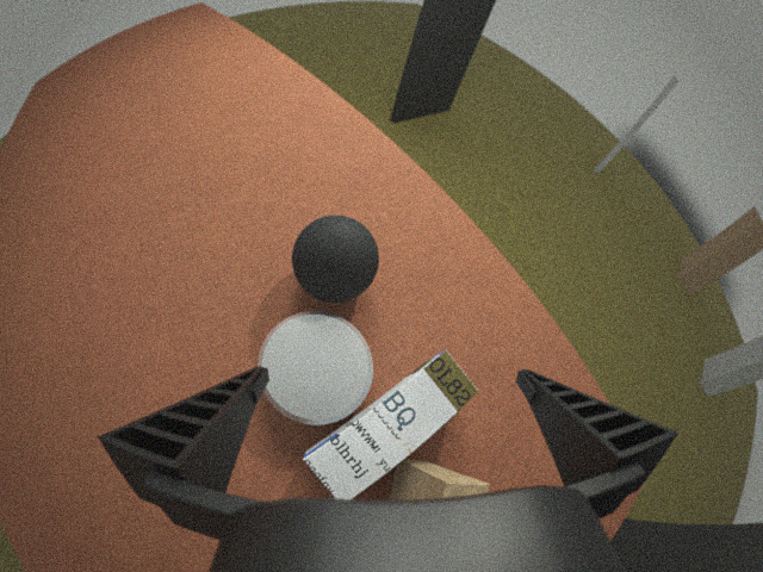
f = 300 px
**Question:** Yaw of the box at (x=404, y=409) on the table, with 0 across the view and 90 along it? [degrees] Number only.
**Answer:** 38

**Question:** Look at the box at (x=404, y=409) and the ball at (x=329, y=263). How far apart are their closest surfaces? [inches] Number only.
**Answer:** 2.9

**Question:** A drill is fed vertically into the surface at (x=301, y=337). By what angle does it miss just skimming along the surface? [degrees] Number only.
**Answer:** 90

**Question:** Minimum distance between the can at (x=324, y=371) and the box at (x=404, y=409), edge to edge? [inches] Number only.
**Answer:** 0.2

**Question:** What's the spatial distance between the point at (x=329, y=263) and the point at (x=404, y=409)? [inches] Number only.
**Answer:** 4.4

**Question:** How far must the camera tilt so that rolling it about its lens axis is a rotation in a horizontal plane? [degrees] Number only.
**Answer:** 27

